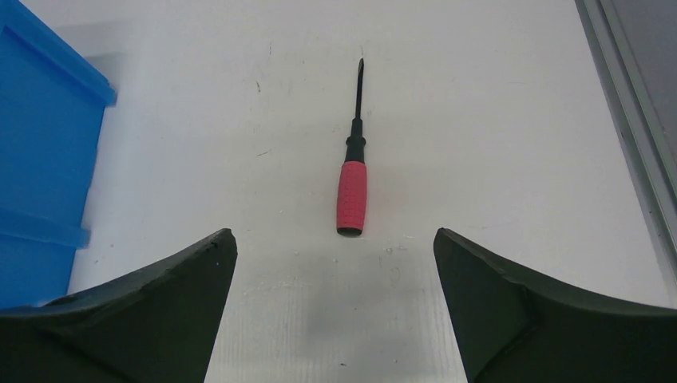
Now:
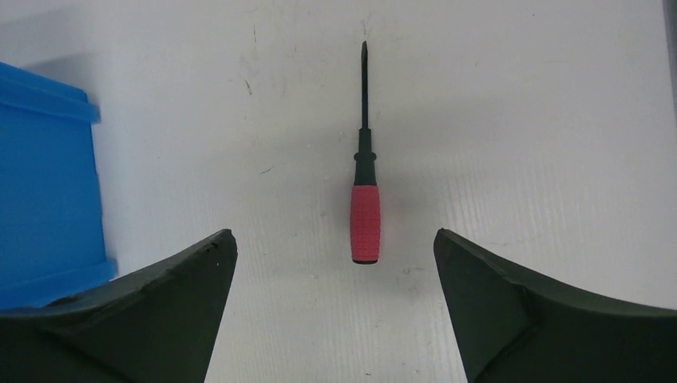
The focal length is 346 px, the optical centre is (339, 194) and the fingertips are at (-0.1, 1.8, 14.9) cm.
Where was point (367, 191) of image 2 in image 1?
[355, 166]
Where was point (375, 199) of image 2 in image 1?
[363, 175]
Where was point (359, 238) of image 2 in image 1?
[345, 205]
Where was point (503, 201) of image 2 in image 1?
[477, 192]
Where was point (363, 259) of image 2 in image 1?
[348, 226]
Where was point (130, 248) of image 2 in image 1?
[109, 220]
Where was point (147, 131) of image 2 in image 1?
[157, 116]
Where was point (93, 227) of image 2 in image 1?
[76, 197]
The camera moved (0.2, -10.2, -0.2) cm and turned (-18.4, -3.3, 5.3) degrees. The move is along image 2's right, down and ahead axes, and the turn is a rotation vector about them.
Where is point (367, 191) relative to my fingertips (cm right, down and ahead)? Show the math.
Match in image 1: (355, 166)
Lens distortion: small
Without the rotation = (355, 166) rotated by (18.4, 3.3, -5.3) degrees = (369, 44)
Parallax in y = 44 - 191 = -147 px
Pixels from centre = 44 - 194 = -150 px
Depth = (focal length × move down - pixels from centre × move ahead) / parallax = (346 × (-10.2) - (-150) × (-0.2)) / (-147) = (-3529.2 - 30) / (-147) = -3559.2 / (-147) = 24.2 cm
Right of the camera = (x - centre x) × depth / focal length = (367 - 339) × 24.2 / 346 = 2.0 cm
Down from the camera = (y - centre y) × depth / focal length = (191 - 194) × 24.2 / 346 = -0.2 cm
Offset = (right, down, depth) - fingertips = (2.0, -0.2, 24.2) - (-0.1, 1.8, 14.9) = (2.1, -2.0, 9.3) cm
If I closed now, would that point be between the fingertips? no
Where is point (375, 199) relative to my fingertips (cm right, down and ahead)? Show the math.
Match in image 1: (363, 175)
Lens distortion: small
Without the rotation = (363, 175) rotated by (18.4, 3.3, -5.3) degrees = (378, 54)
Parallax in y = 54 - 199 = -145 px
Pixels from centre = 54 - 194 = -140 px
Depth = (focal length × move down - pixels from centre × move ahead) / parallax = (346 × (-10.2) - (-140) × (-0.2)) / (-145) = (-3529.2 - 28) / (-145) = -3557.2 / (-145) = 24.5 cm
Right of the camera = (x - centre x) × depth / focal length = (375 - 339) × 24.5 / 346 = 2.5 cm
Down from the camera = (y - centre y) × depth / focal length = (199 - 194) × 24.5 / 346 = 0.4 cm
Offset = (right, down, depth) - fingertips = (2.5, 0.4, 24.5) - (-0.1, 1.8, 14.9) = (2.6, -1.4, 9.6) cm
If I closed now, would that point be between the fingertips? no
